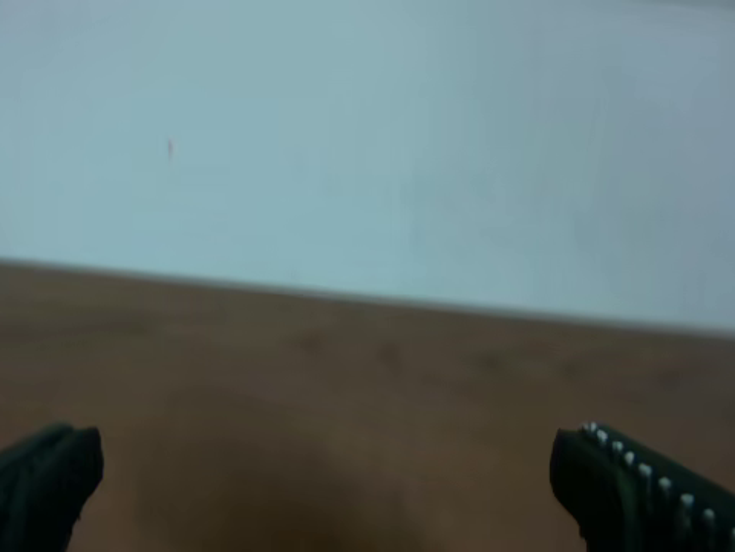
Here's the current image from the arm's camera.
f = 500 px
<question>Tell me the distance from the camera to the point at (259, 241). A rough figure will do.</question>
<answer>about 602 millimetres</answer>
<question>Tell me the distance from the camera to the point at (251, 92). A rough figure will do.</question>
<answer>about 510 millimetres</answer>
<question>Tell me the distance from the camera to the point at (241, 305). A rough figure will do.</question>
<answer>about 584 millimetres</answer>
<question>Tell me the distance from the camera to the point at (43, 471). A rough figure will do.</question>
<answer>about 74 millimetres</answer>
